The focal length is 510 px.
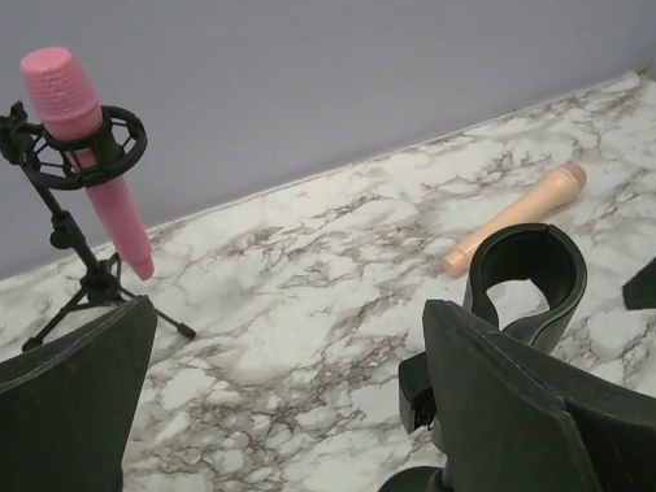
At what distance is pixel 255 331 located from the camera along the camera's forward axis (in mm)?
579

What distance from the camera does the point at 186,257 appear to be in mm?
662

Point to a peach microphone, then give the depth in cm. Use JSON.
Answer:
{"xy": [521, 213], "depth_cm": 63.4}

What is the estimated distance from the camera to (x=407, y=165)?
29.58 inches

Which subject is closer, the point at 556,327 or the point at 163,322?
the point at 556,327

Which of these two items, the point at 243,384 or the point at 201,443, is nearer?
the point at 201,443

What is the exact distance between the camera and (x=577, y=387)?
0.273 ft

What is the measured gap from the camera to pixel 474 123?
2.646 ft

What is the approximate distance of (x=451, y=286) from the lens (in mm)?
603

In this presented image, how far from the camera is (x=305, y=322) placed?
0.583 m

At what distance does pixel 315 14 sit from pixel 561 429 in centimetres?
59.9

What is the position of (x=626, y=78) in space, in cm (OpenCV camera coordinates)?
(49.8, -28.0, 85.7)

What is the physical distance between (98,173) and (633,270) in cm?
58.1

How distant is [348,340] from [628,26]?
0.673 m

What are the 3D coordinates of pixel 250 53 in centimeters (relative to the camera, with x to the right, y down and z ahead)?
(-9.1, -22.5, 59.2)

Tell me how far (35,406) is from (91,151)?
0.347m

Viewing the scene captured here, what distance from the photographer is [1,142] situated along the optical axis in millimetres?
415

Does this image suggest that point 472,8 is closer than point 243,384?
No
